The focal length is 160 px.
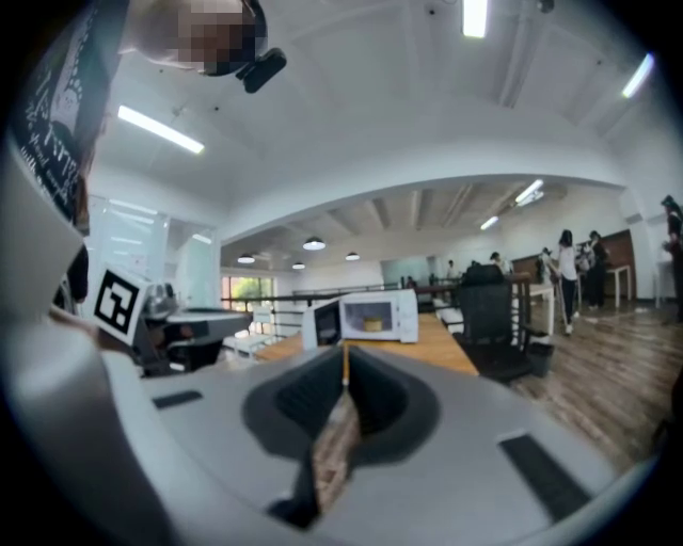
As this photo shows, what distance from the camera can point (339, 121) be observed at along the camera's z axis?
2074 millimetres

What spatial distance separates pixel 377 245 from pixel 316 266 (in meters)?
2.860

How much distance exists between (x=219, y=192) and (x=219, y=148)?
0.907 meters

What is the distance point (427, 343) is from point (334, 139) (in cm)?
276.5

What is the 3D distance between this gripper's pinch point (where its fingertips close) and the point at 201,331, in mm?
149

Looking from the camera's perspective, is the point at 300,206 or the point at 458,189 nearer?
the point at 300,206

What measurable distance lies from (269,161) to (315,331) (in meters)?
3.253

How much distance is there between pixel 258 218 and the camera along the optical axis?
2.428 metres

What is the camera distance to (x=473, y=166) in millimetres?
1363

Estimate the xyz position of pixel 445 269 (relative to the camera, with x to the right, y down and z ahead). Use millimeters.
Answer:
(3897, 113, 5710)

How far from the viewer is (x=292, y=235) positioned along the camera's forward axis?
20.735ft

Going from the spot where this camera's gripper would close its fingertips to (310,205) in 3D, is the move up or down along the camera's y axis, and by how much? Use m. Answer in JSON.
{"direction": "up", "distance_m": 0.876}

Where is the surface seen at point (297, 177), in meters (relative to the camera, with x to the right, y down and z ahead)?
(-0.750, -1.368, 2.228)

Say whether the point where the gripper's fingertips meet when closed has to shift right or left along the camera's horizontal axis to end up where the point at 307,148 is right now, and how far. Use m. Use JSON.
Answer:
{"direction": "left", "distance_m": 0.614}

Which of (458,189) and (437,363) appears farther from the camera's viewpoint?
(458,189)

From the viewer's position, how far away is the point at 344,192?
1.888 metres

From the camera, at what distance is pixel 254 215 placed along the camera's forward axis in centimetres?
248.8

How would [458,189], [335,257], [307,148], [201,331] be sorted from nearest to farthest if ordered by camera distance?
[201,331]
[307,148]
[458,189]
[335,257]

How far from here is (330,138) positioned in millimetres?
2105

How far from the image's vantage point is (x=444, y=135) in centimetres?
150.5

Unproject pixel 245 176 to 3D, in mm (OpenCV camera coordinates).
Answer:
(-2092, -1883, 2781)

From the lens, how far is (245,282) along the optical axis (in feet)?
20.550

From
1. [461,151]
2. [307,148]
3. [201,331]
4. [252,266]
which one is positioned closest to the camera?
[201,331]

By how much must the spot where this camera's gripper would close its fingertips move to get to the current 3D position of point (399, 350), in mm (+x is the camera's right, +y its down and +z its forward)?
(263, 349, 589)

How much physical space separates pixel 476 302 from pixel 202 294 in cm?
412.4

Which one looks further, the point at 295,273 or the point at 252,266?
the point at 295,273

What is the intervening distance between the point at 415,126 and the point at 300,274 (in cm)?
691.1
